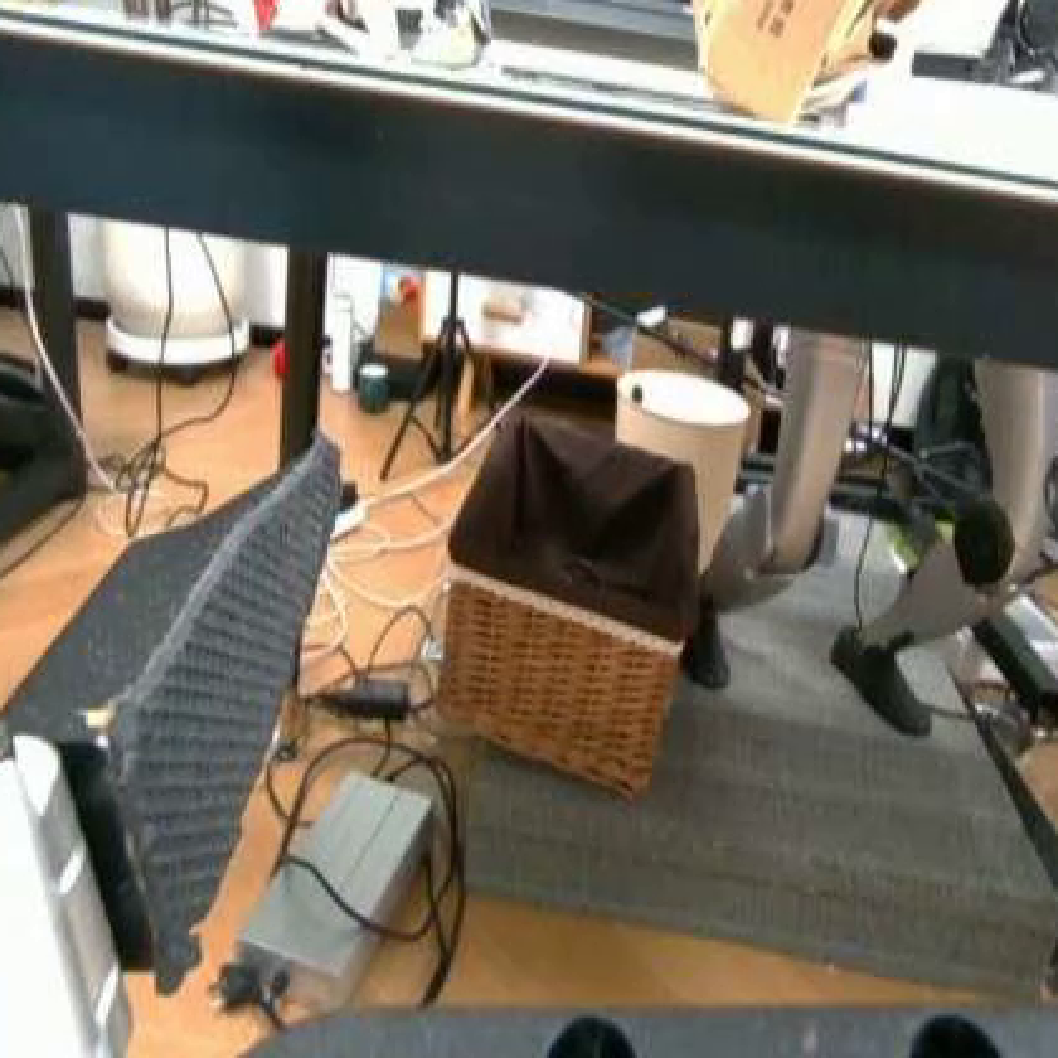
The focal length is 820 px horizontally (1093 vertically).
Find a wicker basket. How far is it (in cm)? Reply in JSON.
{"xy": [557, 681], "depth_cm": 105.1}
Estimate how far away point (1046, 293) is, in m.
0.257
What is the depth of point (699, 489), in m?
1.436
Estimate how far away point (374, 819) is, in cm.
107.7
